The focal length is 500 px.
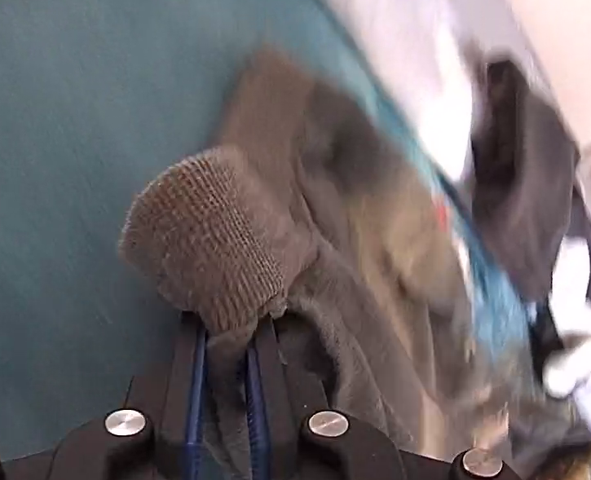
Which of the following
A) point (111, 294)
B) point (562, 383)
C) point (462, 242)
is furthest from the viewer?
point (562, 383)

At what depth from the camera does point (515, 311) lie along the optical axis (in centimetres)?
54.1

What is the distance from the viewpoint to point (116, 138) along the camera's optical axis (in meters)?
0.202

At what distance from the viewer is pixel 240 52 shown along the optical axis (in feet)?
0.943

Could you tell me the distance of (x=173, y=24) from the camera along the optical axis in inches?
9.79

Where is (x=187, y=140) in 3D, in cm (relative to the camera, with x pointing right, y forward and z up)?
(-5.2, 23.5, 4.8)

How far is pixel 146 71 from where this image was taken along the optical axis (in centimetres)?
22.5

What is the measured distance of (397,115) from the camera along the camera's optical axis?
1.404ft

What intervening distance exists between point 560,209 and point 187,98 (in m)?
0.379

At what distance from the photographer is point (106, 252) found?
0.185m

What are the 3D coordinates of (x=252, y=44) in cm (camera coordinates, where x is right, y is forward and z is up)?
(-2.5, 29.8, 12.3)

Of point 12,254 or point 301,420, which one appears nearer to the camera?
point 301,420

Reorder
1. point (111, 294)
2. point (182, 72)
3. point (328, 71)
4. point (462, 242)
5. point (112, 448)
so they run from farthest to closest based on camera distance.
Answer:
point (462, 242)
point (328, 71)
point (182, 72)
point (111, 294)
point (112, 448)

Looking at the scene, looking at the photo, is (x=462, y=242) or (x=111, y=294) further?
(x=462, y=242)

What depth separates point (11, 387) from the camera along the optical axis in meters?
0.142

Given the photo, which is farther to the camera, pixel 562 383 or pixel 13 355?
pixel 562 383

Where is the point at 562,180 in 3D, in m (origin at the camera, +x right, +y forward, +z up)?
(0.263, 0.439, 0.051)

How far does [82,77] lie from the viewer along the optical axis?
0.639ft

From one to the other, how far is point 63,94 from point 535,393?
59.1cm

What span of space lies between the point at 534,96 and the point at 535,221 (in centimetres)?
14.1

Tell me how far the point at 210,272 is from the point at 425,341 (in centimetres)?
17.8

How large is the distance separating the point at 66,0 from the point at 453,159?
356 mm
